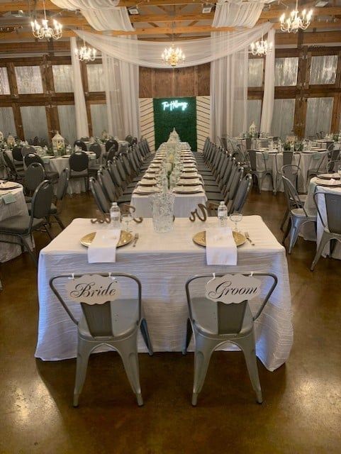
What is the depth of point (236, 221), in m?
2.426
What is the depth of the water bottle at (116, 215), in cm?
241.2
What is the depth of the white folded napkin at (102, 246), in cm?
203.1
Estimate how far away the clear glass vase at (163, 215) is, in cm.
235.9
